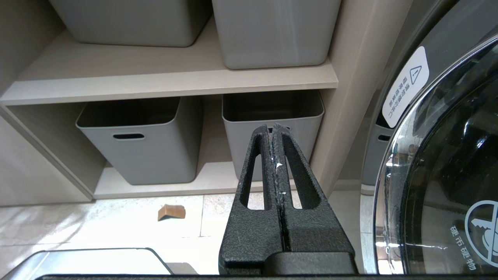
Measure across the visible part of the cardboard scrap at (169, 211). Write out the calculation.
Real size: about 8.7 cm
Edge pixels: (158, 213), (185, 210)
Apparent size = sqrt((185 - 158)^2 + (213 - 210)^2) = 27 px
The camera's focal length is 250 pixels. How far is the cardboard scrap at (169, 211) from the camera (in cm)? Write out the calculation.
Depth = focal length * real size / apparent size = 250 * 8.7 / 27 = 80.6 cm
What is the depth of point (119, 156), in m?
0.70
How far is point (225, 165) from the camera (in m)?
0.89
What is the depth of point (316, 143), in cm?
71.5
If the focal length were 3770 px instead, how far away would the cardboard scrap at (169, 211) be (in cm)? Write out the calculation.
Depth = focal length * real size / apparent size = 3770 * 8.7 / 27 = 1214.8 cm
